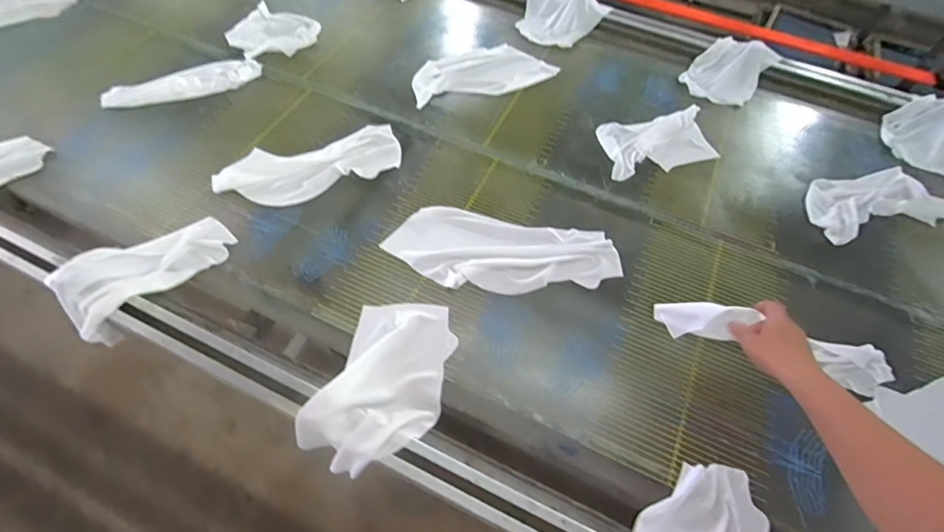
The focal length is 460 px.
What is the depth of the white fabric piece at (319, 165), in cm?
97.8
